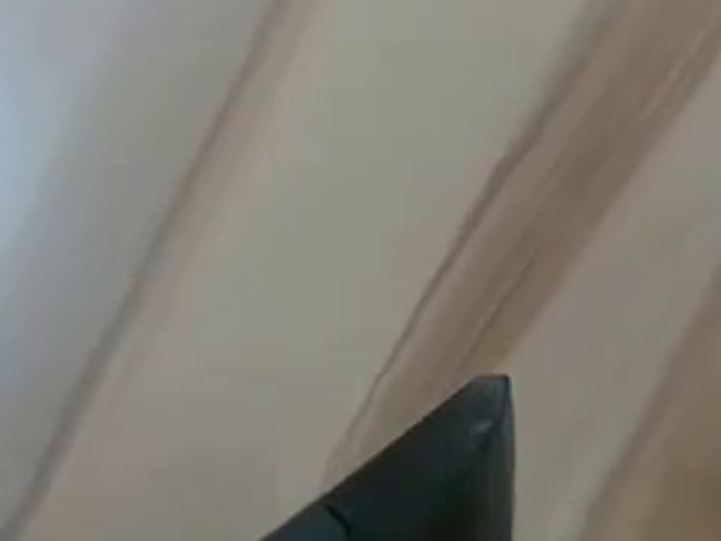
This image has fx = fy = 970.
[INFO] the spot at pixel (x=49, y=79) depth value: 21.8 cm
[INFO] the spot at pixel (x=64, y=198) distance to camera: 21.6 cm
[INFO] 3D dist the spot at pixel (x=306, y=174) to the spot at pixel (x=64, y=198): 5.7 cm
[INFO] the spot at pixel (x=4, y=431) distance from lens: 22.5 cm
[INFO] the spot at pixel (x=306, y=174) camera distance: 19.0 cm
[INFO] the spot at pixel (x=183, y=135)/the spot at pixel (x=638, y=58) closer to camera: The spot at pixel (x=638, y=58)
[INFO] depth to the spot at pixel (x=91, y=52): 21.2 cm
